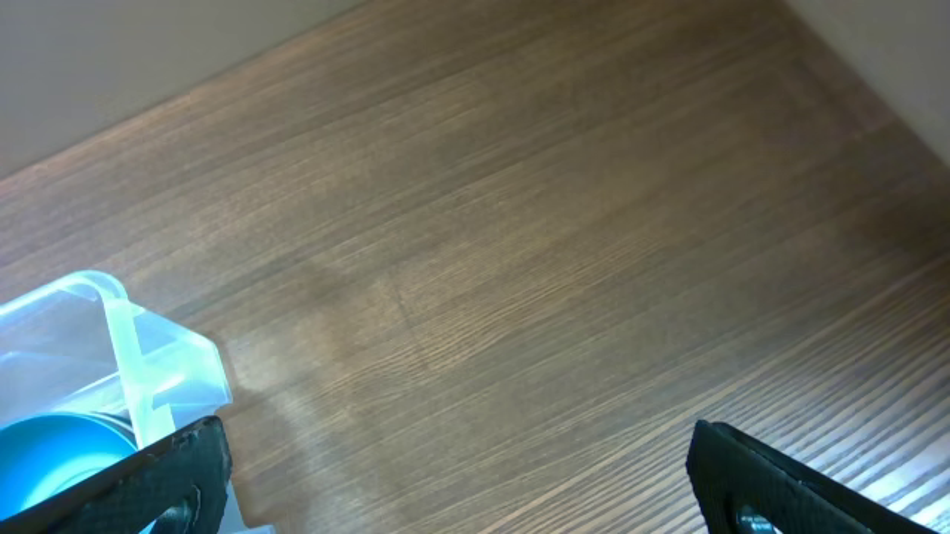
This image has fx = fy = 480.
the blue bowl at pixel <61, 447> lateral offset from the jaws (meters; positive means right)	-0.302
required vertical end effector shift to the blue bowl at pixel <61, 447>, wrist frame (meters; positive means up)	-0.196
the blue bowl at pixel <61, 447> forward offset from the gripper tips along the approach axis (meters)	0.189
